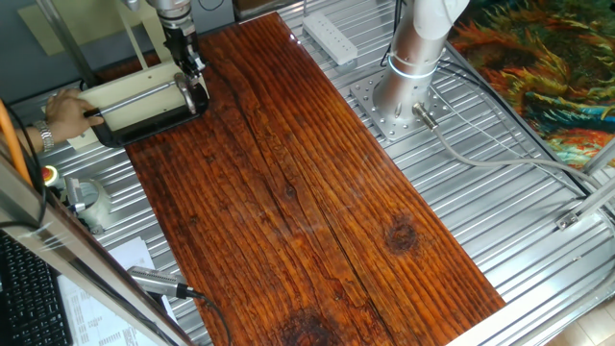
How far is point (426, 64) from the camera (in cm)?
107.1
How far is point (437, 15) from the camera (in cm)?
93.4
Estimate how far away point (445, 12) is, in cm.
92.9
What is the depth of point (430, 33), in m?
0.981
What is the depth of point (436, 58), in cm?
107.0
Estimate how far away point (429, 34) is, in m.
0.984
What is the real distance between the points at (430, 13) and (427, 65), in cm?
16.9
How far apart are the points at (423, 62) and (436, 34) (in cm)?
8.9
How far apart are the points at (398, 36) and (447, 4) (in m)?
0.156
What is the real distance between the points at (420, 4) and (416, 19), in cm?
4.7
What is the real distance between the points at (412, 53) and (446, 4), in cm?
15.1
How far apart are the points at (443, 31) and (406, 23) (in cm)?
8.2
